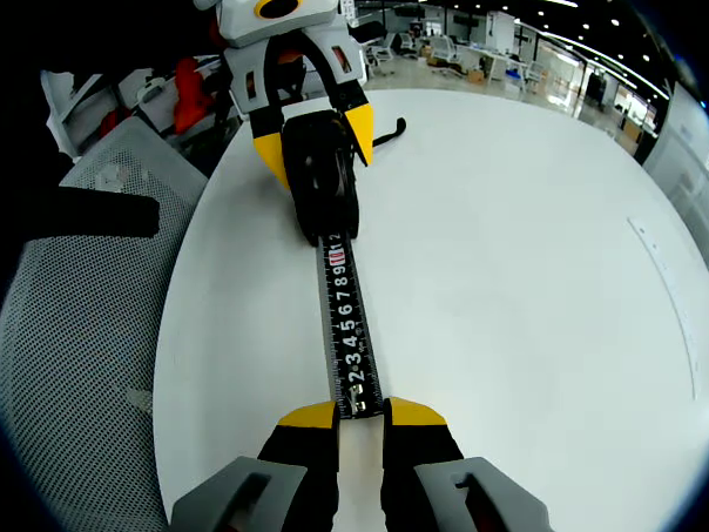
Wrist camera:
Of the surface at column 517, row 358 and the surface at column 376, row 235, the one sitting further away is the surface at column 376, row 235.
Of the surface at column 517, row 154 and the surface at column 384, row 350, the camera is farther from the surface at column 517, row 154.
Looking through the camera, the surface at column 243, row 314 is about 15.6 cm away.
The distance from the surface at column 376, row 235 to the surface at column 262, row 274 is 8.8 cm.
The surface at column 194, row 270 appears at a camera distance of 18.3 cm.
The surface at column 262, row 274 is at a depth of 17.2 cm.
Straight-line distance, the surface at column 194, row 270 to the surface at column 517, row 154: 36.4 cm.
